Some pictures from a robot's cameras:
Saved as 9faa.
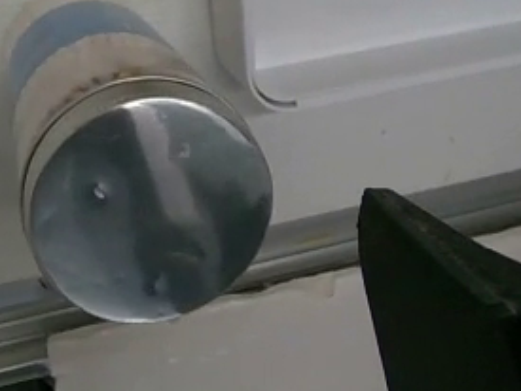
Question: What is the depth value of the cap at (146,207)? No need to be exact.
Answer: I'd estimate 7 inches.

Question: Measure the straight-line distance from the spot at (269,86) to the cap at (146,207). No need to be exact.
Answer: 6 inches or so.

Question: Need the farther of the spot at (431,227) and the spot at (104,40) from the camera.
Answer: The spot at (104,40) sits farther back.

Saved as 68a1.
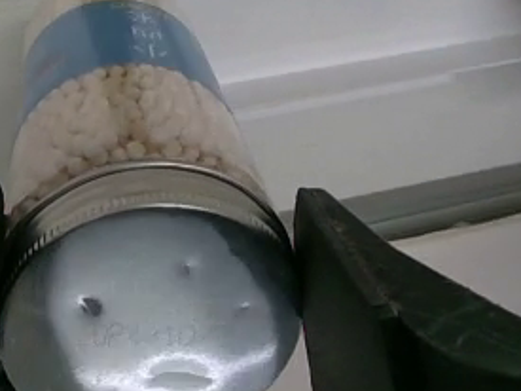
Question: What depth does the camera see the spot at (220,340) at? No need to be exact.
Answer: Maybe 5 inches.

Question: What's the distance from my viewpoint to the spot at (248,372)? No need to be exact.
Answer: Somewhere near 6 inches.

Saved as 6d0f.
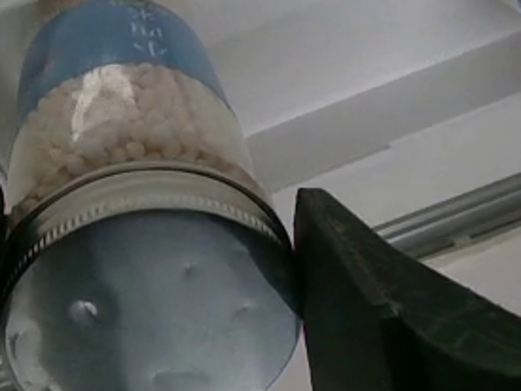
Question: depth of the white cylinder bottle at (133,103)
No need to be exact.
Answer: Around 6 inches.

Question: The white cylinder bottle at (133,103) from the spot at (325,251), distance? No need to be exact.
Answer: 2 inches

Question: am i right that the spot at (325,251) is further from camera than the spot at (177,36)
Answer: no

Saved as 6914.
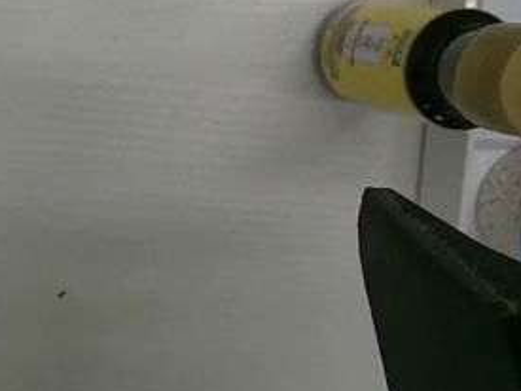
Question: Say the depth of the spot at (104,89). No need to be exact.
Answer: 12 inches.

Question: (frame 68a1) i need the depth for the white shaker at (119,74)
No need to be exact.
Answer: It's roughly 6 inches from the lens.

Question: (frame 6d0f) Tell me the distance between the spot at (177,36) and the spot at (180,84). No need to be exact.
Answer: That's roughly 1 inch.

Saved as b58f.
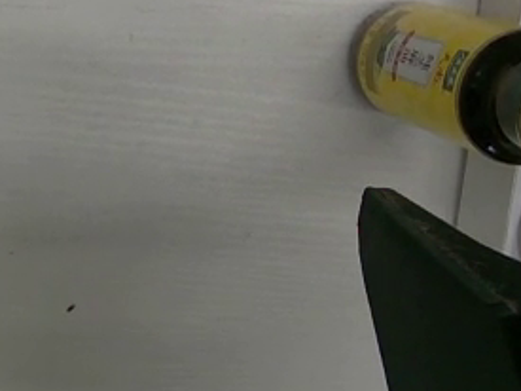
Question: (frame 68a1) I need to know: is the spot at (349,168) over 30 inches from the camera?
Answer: no

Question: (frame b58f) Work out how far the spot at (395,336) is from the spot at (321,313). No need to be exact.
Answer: Close to 8 inches.

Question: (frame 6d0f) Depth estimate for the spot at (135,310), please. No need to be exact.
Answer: I'd say 5 inches.

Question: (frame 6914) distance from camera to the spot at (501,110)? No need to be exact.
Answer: I'd estimate 7 inches.

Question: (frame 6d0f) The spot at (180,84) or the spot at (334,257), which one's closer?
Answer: It looks like the spot at (334,257) is nearer.

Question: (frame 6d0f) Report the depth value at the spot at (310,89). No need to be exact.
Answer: Close to 12 inches.

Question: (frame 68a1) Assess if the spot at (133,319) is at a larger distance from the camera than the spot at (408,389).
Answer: yes

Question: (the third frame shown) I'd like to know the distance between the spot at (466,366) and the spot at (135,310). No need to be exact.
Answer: Around 3 inches, point to point.

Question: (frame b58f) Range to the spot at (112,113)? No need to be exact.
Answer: 12 inches from the camera.

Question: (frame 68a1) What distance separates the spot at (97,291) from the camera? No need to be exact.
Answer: The spot at (97,291) sits about 5 inches away.

